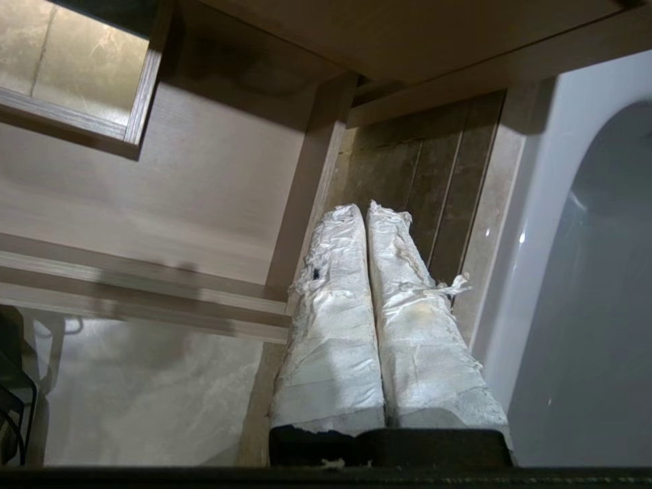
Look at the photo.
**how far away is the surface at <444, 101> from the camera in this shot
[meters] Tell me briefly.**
The surface at <444, 101> is at a depth of 0.594 meters.

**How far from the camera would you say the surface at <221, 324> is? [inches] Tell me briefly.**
The camera sees the surface at <221, 324> at a depth of 20.7 inches.

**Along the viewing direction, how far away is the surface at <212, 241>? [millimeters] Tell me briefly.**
Looking through the camera, the surface at <212, 241> is about 684 millimeters away.

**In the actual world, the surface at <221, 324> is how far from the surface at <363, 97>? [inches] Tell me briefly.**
Going straight from the surface at <221, 324> to the surface at <363, 97> covers 15.6 inches.

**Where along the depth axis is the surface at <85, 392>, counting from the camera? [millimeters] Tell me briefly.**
Looking through the camera, the surface at <85, 392> is about 875 millimeters away.

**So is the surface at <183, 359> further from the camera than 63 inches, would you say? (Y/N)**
N

